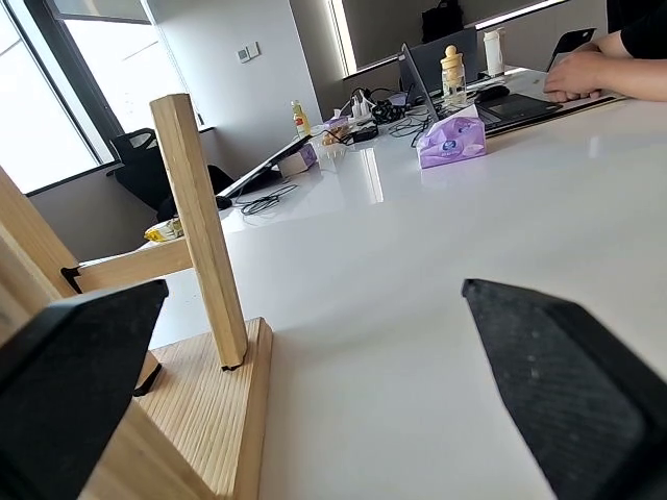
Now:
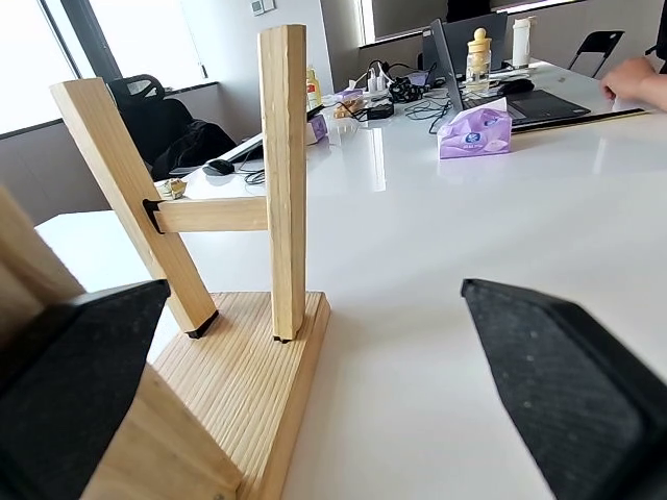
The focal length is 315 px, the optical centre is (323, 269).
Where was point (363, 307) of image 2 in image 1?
[353, 311]
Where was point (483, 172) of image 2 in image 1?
[463, 175]
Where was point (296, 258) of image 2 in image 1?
moved
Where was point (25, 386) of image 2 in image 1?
on the gripper
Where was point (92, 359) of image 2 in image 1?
on the gripper
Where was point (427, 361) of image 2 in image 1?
[414, 352]
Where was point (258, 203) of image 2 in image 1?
moved
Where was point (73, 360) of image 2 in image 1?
on the gripper
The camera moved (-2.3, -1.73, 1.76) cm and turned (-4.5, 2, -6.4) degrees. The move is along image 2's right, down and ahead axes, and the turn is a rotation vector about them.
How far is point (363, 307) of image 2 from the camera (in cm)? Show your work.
Match in image 1: (353, 311)
Lens distortion: small
Corrected for the turn = (353, 311) rotated by (4.5, -2, 6.4) degrees = (338, 288)
Disparity in x = 338 − 363 = -25 px
Pixels from centre = 338 − 323 = 15 px
Depth = (focal length × move right − pixels from centre × move ahead) ÷ disparity = (315 × (-2.3) − 15 × 1.76) ÷ (-25) = (-724.5 − 26.4) ÷ (-25) = -750.9 ÷ (-25) = 30.0 cm
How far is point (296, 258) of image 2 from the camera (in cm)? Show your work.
Match in image 1: it moved, so can't triangulate
Estimated depth ≈ 21.7 cm
